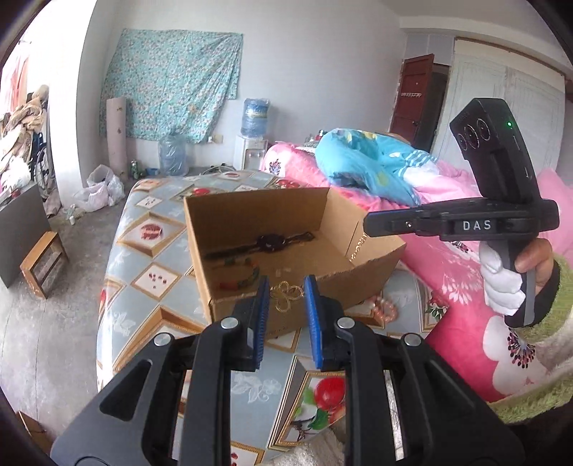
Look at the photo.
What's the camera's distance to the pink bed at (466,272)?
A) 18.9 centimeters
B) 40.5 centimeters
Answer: B
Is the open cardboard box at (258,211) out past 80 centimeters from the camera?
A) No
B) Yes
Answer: A
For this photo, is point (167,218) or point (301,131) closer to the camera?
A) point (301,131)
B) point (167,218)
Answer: B
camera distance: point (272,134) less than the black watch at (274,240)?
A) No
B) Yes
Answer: A
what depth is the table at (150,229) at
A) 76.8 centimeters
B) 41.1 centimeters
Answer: B
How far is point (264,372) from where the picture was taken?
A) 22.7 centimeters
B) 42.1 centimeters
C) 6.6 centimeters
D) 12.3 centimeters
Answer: A
